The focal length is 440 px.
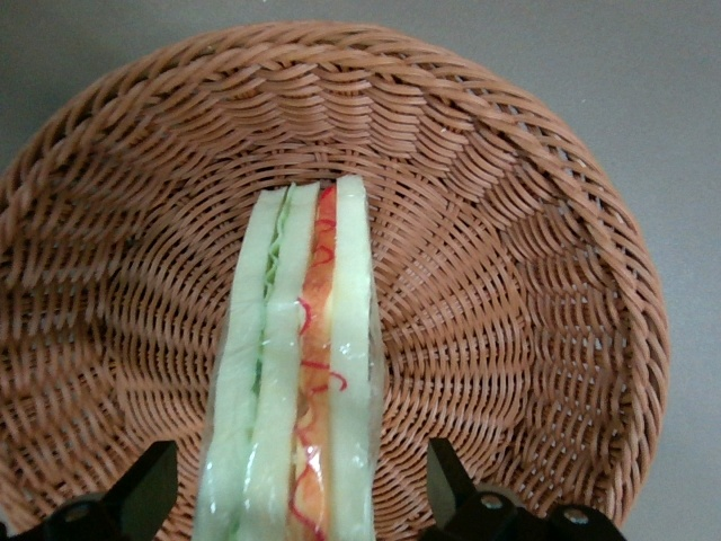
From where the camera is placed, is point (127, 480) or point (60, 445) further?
point (60, 445)

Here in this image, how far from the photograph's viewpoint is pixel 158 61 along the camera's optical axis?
0.495ft

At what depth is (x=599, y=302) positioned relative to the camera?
177 millimetres

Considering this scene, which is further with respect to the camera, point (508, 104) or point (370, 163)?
point (370, 163)

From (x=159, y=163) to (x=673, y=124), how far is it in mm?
238

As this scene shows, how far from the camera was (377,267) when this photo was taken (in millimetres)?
209

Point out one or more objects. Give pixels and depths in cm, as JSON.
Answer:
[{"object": "sandwich", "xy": [300, 372], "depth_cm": 13.6}]

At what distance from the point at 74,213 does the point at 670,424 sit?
0.32 metres

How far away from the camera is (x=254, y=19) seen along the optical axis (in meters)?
0.20

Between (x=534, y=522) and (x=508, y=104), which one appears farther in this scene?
(x=508, y=104)

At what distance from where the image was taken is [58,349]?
0.20m

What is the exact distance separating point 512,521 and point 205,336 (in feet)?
0.55

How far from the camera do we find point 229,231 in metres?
0.21

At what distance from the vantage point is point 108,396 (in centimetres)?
22.8

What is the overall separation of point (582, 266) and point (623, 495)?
10.0cm

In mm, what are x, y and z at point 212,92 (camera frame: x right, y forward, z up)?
(-57, 163, 68)

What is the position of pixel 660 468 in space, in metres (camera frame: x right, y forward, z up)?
(0.169, 0.248, -0.110)

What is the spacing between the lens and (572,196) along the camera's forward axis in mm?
158
